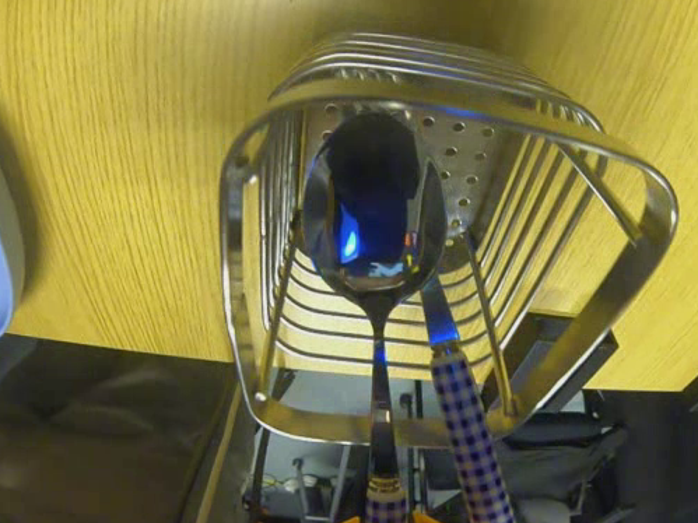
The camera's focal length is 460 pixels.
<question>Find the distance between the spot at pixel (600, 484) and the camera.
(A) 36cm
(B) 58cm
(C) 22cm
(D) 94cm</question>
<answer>D</answer>
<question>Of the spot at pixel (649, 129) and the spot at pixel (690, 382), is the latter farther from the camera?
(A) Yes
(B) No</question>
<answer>A</answer>
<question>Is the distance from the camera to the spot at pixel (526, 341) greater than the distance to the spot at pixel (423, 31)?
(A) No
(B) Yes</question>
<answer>B</answer>
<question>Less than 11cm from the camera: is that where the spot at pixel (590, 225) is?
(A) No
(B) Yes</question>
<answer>A</answer>
